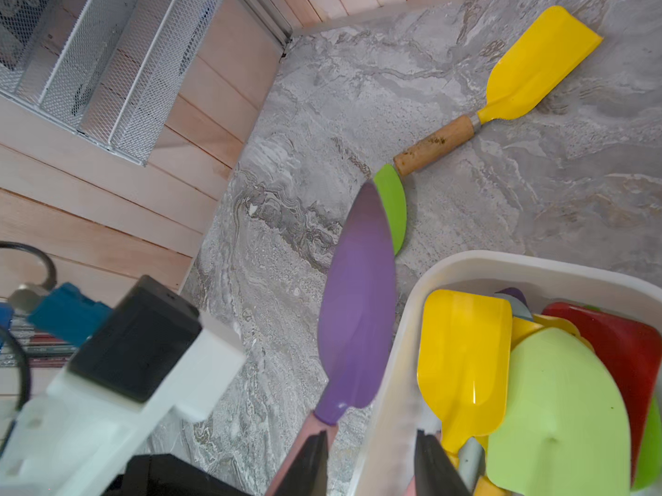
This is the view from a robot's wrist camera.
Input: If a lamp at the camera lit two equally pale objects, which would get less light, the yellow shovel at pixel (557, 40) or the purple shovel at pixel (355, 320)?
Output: The yellow shovel.
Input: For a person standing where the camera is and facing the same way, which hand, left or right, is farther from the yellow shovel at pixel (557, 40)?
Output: Left.
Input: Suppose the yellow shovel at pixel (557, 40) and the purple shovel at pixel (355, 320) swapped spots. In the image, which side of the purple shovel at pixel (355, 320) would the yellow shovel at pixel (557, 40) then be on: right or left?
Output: Left.
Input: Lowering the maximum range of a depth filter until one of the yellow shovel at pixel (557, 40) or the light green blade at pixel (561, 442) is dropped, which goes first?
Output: The yellow shovel.
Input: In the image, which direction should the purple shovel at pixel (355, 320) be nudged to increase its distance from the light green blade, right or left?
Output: Left.
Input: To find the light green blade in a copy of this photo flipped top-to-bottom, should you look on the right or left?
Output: Right.
